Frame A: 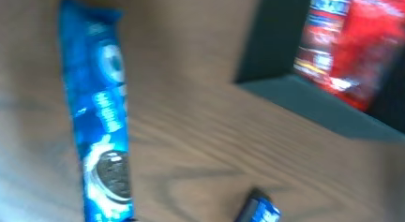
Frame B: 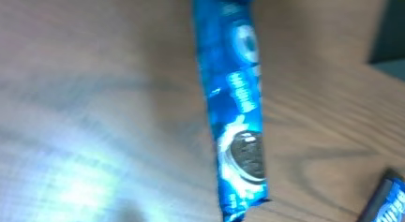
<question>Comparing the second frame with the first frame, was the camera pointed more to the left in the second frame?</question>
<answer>Yes</answer>
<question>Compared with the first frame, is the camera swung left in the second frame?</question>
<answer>Yes</answer>
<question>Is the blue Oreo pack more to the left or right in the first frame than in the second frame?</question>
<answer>Left</answer>
